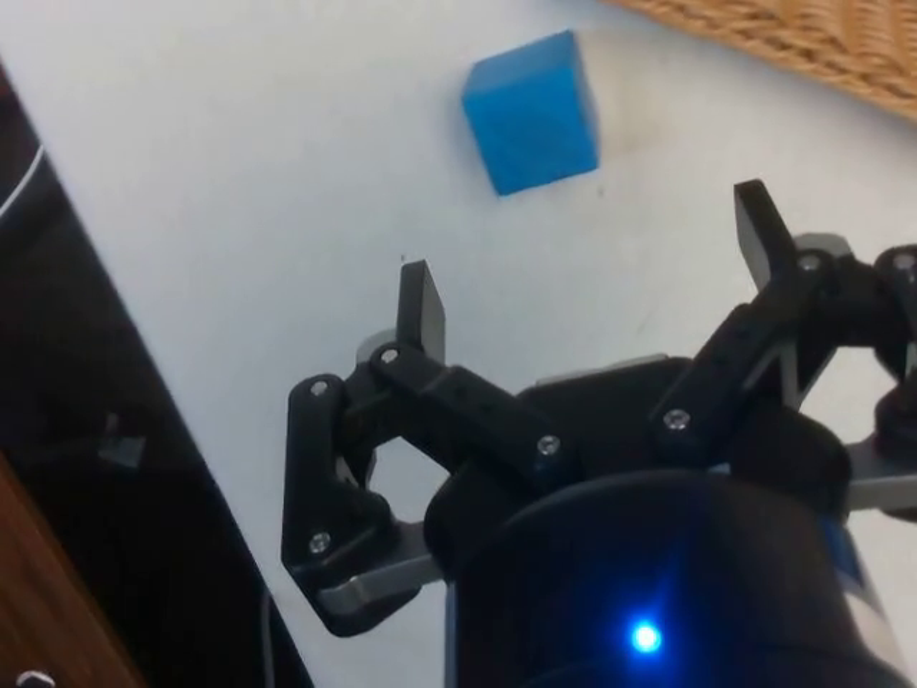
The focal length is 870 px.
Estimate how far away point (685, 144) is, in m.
0.420
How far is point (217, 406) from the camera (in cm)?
55.9
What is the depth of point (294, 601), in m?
0.667
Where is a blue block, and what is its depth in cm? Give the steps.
Location: (530, 113)
Edge pixels: (512, 50), (552, 180)
Size in the image = √((552 − 512)² + (180 − 50)²) = 136 px
Real size ≈ 6.3 cm
Distance from the camera = focal length × real size ÷ size in the image = 870 × 6.3 ÷ 136 = 40.3 cm
